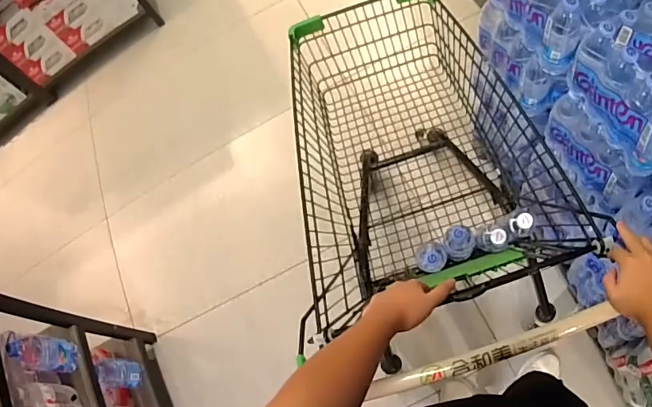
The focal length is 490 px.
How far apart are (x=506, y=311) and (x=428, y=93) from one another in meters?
0.725

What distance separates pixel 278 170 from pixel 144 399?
102.9 cm

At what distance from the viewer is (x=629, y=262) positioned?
55.3cm

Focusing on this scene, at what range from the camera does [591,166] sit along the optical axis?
0.947 meters

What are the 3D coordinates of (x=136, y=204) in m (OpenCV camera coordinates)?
(-0.856, 0.009, 2.096)

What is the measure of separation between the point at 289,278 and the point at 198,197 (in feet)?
1.768

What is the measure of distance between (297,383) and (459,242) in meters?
0.652

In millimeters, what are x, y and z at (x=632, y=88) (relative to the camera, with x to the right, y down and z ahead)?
(550, -206, 738)

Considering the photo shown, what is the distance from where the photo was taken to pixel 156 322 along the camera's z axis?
1.799m

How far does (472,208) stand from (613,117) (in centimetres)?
47.0

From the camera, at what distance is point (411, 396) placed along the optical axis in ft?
4.765

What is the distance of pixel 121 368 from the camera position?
1.508m

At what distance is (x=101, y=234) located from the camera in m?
2.062

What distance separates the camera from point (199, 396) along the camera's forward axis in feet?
5.504

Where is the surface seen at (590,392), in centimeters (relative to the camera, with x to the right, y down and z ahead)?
(80.7, 59.8, 127.5)

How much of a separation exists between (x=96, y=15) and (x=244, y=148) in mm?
1199

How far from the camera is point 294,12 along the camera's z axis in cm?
218.8

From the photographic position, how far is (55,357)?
1.210 m
